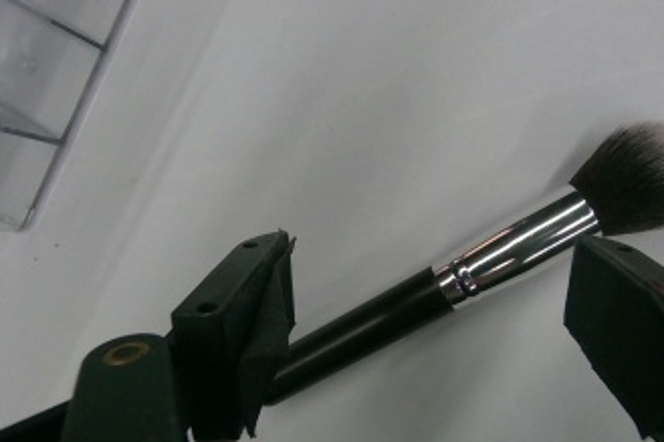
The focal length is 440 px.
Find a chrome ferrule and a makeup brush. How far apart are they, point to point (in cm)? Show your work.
Chrome ferrule: pixel (501, 261), depth ≈ 13.6 cm
Makeup brush: pixel (634, 188), depth ≈ 13.3 cm
Gap in the image plane ≈ 4.6 cm
Depth gap = 13.6 - 13.3 = 0.3 cm
Total distance = √(gap in the image plane² + depth gap²) = √(4.6² + 0.3²) = 4.6 cm
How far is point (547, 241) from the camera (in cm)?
13.4
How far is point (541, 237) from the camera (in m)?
0.13
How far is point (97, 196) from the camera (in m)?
0.18
